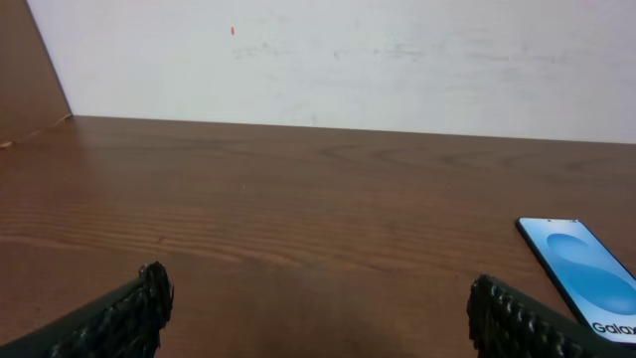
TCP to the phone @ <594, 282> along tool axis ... 15 cm
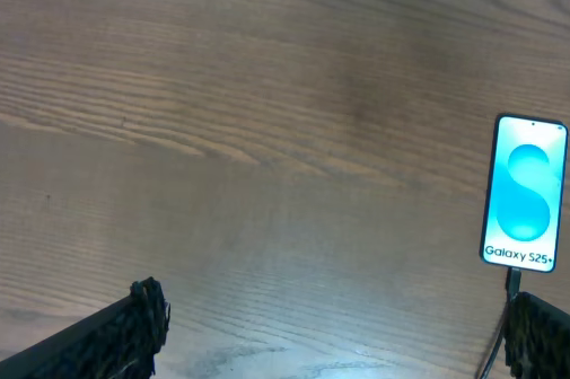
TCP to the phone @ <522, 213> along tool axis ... 25 cm
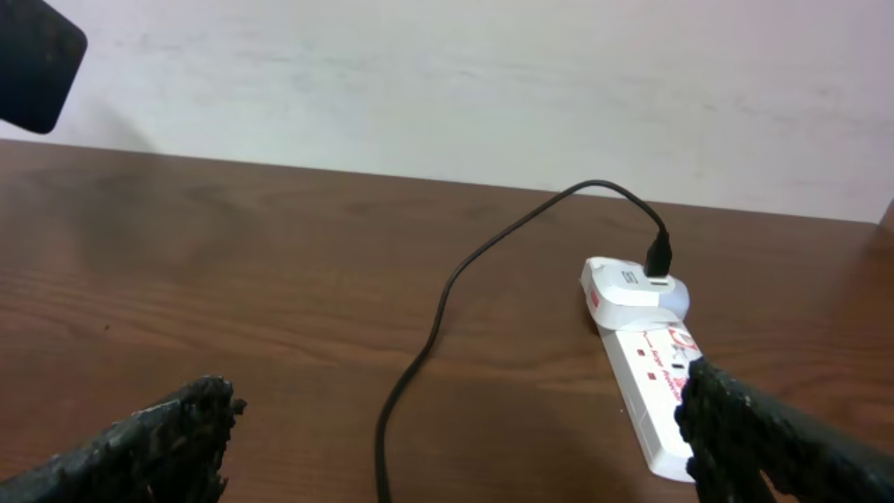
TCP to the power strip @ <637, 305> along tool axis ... 22 cm
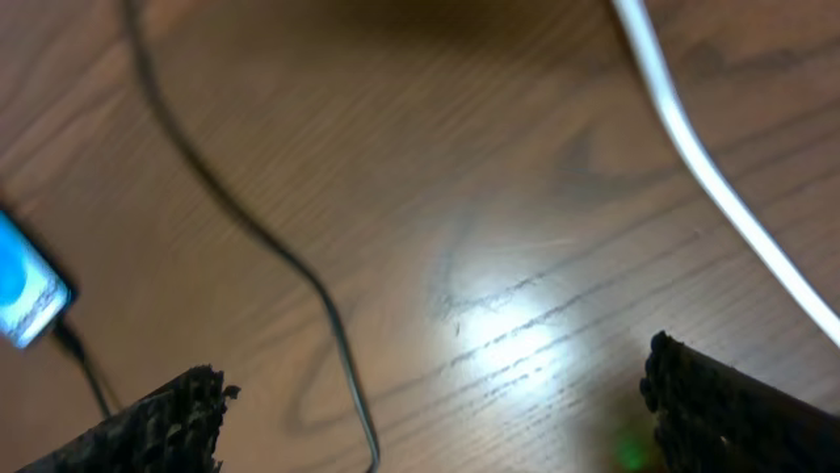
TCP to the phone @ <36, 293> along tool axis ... 17 cm
